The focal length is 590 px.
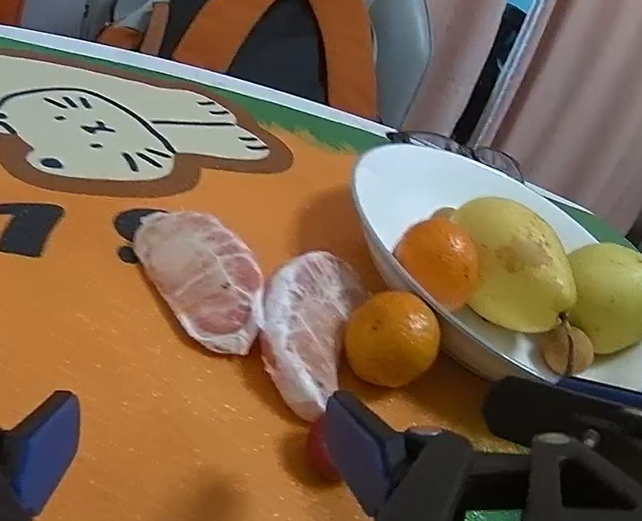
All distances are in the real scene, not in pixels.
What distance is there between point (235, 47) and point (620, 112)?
1.50 metres

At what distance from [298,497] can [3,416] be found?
0.10 m

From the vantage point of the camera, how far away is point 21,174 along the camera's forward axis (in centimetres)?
27.0

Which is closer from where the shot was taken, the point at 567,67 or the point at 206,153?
the point at 206,153

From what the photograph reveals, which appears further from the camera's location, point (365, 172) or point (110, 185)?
point (365, 172)

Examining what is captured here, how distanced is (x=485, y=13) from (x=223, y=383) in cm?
155.2

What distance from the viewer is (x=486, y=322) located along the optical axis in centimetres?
30.4

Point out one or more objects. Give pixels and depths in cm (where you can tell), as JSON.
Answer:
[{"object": "green pear", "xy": [619, 296], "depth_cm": 28.8}, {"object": "backpack", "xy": [251, 27], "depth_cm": 67.6}, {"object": "white plate", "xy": [377, 201]}, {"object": "yellow pear", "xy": [520, 264], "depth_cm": 27.1}, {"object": "red lychee", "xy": [318, 451]}, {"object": "small brown longan", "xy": [571, 345], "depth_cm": 27.1}]

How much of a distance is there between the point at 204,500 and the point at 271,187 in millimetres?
210

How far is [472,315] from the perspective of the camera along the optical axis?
30.4 cm

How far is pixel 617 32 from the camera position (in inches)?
59.58

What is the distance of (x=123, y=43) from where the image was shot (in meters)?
0.65

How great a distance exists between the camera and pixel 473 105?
170.2 cm

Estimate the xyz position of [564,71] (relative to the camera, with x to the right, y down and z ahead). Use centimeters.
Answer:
(73.8, -54.4, 157.7)

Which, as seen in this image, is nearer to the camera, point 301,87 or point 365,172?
point 365,172

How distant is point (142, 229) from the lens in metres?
0.26

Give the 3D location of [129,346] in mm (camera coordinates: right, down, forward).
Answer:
(-72, 33, 214)

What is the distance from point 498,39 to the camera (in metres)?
1.62
